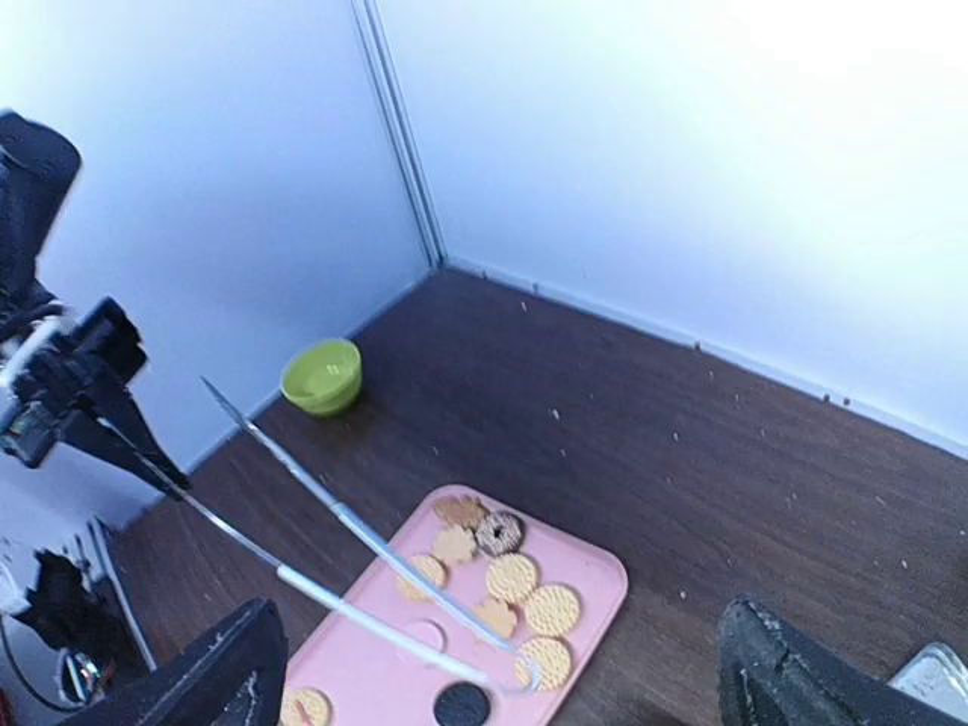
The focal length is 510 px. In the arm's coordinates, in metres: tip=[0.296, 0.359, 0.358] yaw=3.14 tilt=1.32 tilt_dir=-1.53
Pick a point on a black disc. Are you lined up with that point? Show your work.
Black disc: at (462, 704)
Where the gripper would land if lowered straight down: below the picture
Gap right in the picture ≈ -0.101 m
Gap up in the picture ≈ 0.067 m
Picture right, in the arm's axes = (cos(yaw), sin(yaw)) = (cos(3.14), sin(3.14)) = (-1.000, 0.002)
Picture up, in the arm's axes = (-sin(yaw), cos(yaw)) = (-0.002, -1.000)
Move = gap right × picture right + gap up × picture up = -0.101 × (-1.000, 0.002) + 0.067 × (-0.002, -1.000) = (0.101, -0.067) m
New position = tip + move = (0.296, 0.359) + (0.101, -0.067) = (0.397, 0.292) m
Length of the move = √(0.101² + (-0.067)²) = 0.121 m
Lined up (within 0.02 m)? 0.121 ≥ 0.02, so no
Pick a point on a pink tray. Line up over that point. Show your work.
Pink tray: at (374, 684)
Where the gripper would land if lowered straight down: below the picture
Gap right in the picture ≈ -0.184 m
Gap up in the picture ≈ 0.088 m
Picture right, in the arm's axes = (cos(yaw), sin(yaw)) = (cos(3.14), sin(3.14)) = (-1.000, 0.002)
Picture up, in the arm's axes = (-sin(yaw), cos(yaw)) = (-0.002, -1.000)
Move = gap right × picture right + gap up × picture up = -0.184 × (-1.000, 0.002) + 0.088 × (-0.002, -1.000) = (0.184, -0.088) m
New position = tip + move = (0.296, 0.359) + (0.184, -0.088) = (0.480, 0.271) m
Length of the move = √(0.184² + (-0.088)²) = 0.204 m
Lined up to begin with (within 0.02 m)? 0.204 ≥ 0.02, so no
